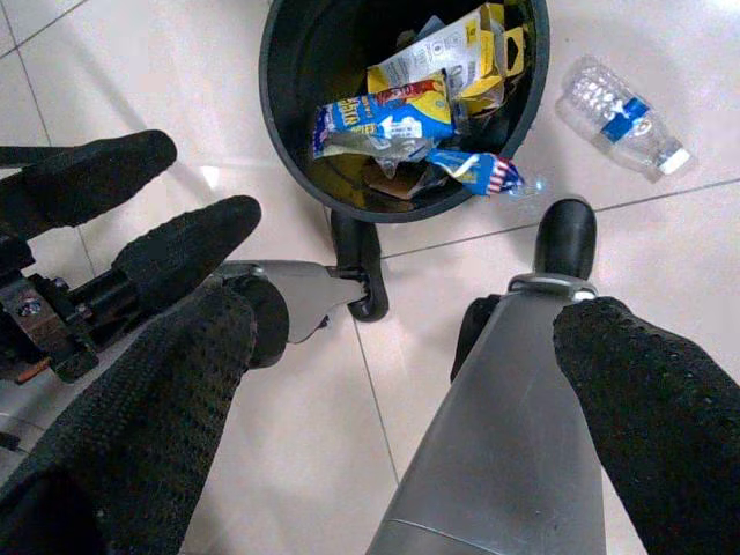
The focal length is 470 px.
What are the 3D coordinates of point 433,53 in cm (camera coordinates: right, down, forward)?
(6.6, -23.3, 48.8)

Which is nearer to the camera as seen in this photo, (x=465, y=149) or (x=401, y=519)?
(x=401, y=519)

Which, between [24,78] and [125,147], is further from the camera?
[24,78]

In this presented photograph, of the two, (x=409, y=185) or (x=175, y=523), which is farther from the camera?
(x=409, y=185)

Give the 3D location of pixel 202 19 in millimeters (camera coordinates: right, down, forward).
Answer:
(-260, -395, 712)

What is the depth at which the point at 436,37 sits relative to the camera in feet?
1.573

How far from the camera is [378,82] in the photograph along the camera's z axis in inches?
21.63

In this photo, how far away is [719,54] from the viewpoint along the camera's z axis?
0.491 metres

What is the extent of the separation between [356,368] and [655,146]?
19.90 inches

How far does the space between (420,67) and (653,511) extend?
0.505 meters

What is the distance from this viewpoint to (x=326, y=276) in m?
0.552

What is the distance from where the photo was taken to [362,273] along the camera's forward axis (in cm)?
65.9

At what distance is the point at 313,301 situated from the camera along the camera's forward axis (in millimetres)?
511

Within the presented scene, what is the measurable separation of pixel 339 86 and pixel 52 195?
0.432 m

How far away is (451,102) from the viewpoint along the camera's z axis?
44.6 cm

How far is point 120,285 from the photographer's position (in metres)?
0.168

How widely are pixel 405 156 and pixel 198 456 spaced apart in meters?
0.394
